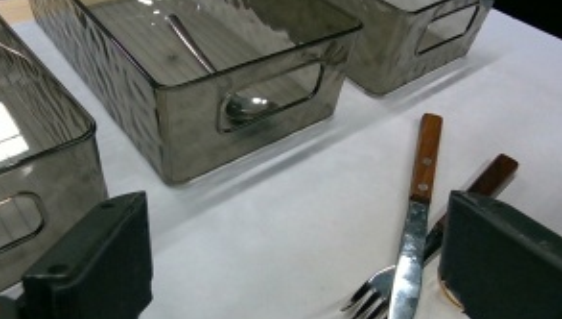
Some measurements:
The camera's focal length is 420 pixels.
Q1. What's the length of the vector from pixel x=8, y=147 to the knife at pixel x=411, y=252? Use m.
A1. Around 0.261 m

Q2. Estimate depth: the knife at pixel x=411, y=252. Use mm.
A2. Around 244 mm

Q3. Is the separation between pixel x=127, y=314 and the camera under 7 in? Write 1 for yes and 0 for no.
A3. 1

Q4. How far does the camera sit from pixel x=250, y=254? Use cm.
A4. Around 23.4 cm

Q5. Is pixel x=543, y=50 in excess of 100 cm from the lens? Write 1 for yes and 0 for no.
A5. 0

